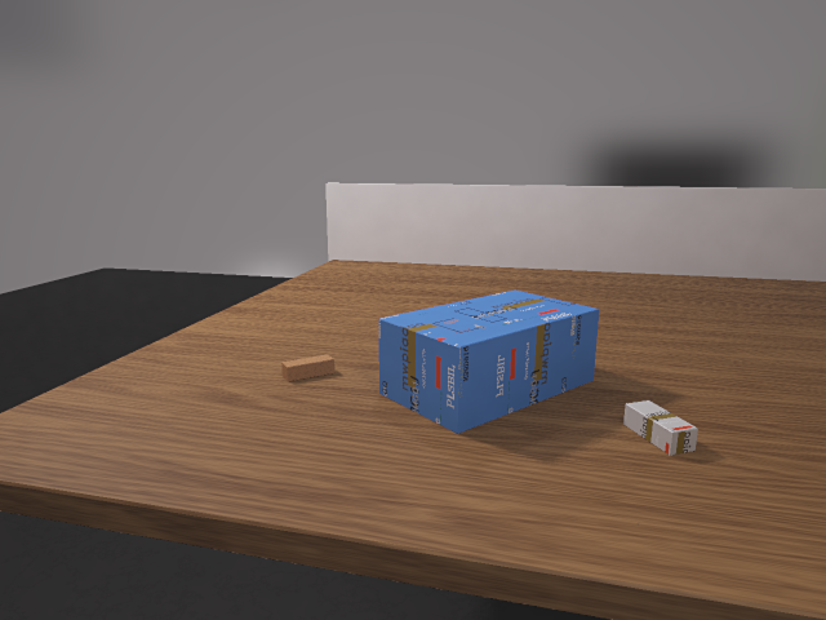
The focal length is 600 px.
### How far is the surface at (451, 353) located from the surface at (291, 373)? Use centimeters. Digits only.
23.0

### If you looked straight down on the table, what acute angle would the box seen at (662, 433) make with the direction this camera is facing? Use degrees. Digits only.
18

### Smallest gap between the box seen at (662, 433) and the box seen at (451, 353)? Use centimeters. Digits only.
8.8

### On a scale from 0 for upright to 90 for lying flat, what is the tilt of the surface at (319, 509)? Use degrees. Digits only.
90

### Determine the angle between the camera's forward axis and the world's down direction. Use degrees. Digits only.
75

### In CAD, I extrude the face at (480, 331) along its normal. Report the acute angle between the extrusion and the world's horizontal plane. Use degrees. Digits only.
90

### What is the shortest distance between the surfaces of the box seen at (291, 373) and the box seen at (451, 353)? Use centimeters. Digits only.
8.7

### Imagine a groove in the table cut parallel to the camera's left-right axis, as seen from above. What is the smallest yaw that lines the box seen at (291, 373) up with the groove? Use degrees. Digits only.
29

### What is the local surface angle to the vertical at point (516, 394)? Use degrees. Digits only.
0

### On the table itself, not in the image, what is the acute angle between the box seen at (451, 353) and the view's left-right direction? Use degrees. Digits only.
39

